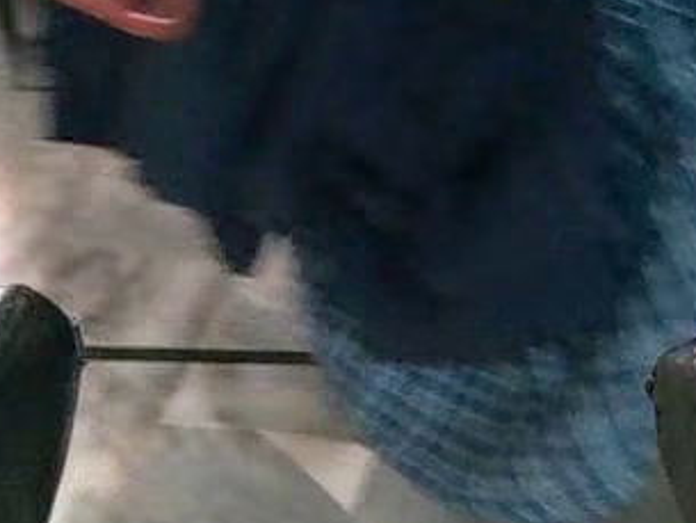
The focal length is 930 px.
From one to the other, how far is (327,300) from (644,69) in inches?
8.49

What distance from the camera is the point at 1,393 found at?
0.251ft

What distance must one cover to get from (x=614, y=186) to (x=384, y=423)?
0.23m

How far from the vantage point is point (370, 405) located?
59.5cm

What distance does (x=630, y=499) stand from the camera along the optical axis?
538 mm

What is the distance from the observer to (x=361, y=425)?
61.2cm

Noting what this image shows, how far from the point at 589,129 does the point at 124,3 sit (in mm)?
212

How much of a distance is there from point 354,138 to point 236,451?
637 mm

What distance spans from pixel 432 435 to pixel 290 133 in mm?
222

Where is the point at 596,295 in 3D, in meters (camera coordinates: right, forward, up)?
(0.122, 0.466, -0.018)

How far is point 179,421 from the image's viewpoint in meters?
1.04

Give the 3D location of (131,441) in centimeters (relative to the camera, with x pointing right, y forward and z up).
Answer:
(-24.0, 100.4, -20.1)

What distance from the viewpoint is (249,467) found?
3.295 feet

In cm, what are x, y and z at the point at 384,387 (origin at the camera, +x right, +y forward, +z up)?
(2.2, 58.1, -8.0)

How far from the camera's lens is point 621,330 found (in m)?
0.48

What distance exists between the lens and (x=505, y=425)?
1.782ft

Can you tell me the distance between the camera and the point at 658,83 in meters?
0.43
